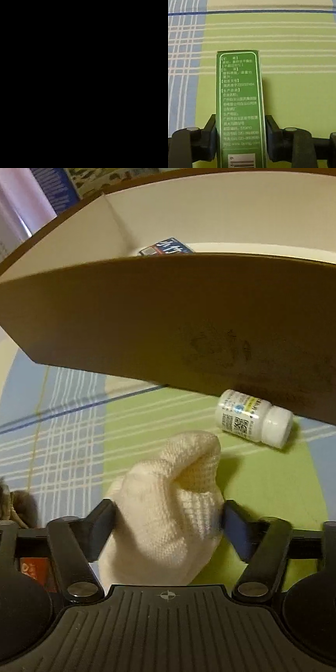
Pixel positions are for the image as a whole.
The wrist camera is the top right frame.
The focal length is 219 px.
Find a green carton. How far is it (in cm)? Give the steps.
Position in the image: (240, 106)
Edges: (216, 115), (263, 114)
Span in pixels = √((263 - 216)² + (115 - 114)²) = 47 px
Real span ≈ 2.8 cm
Depth = focal length · real span / span in pixels = 219 · 2.8 / 47 = 13.0 cm
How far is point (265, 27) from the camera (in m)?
0.23
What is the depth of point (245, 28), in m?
0.23
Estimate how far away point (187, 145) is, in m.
0.09
